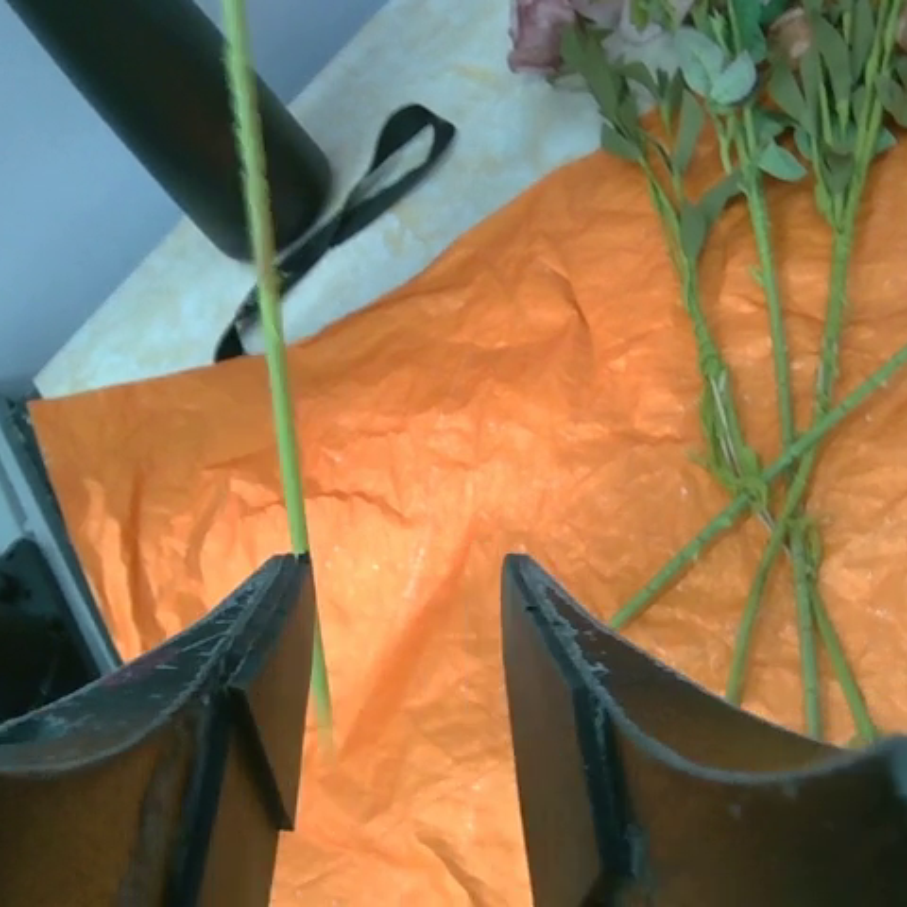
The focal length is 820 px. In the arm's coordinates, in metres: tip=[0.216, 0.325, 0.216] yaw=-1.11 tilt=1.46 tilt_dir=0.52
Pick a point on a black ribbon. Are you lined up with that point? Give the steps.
Black ribbon: pixel (375, 197)
Spot straight below the gripper: (655, 775)
Offset right in the image ≈ -0.125 m
Offset up in the image ≈ 0.371 m
Image right, in the arm's axes = (cos(yaw), sin(yaw)) = (cos(-1.11), sin(-1.11)) = (0.445, -0.896)
Image up, in the arm's axes = (-sin(yaw), cos(yaw)) = (0.896, 0.445)
Move = offset right · image right + offset up · image up = -0.125 · (0.445, -0.896) + 0.371 · (0.896, 0.445) = (0.277, 0.277) m
New position = tip + move = (0.216, 0.325) + (0.277, 0.277) = (0.493, 0.602) m
Distance to move = √(0.277² + 0.277²) = 0.392 m
Lined up (within 0.02 m)? 0.392 ≥ 0.02, so no
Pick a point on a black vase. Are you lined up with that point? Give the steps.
Black vase: pixel (136, 48)
Spot straight below the gripper: (655, 775)
Offset right in the image ≈ -0.190 m
Offset up in the image ≈ 0.371 m
Image right, in the arm's axes = (cos(yaw), sin(yaw)) = (cos(-1.11), sin(-1.11)) = (0.445, -0.896)
Image up, in the arm's axes = (-sin(yaw), cos(yaw)) = (0.896, 0.445)
Move = offset right · image right + offset up · image up = -0.190 · (0.445, -0.896) + 0.371 · (0.896, 0.445) = (0.248, 0.335) m
New position = tip + move = (0.216, 0.325) + (0.248, 0.335) = (0.464, 0.660) m
Distance to move = √(0.248² + 0.335²) = 0.417 m
Lined up (within 0.02 m)? 0.417 ≥ 0.02, so no
